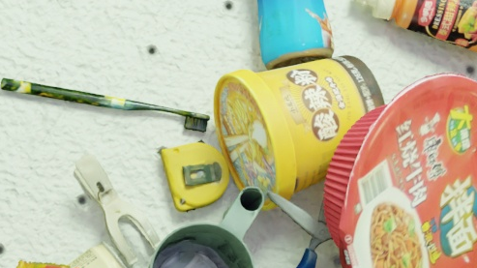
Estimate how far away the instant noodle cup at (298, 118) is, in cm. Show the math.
Endpoints: (213, 102), (383, 102)
Physical size: about 14.5 cm
Size in pixels = 383 - 213 = 170 px
Focal length: about 890 px
Depth = focal length * physical size / size in pixels = 890 * 14.5 / 170 = 75.9 cm
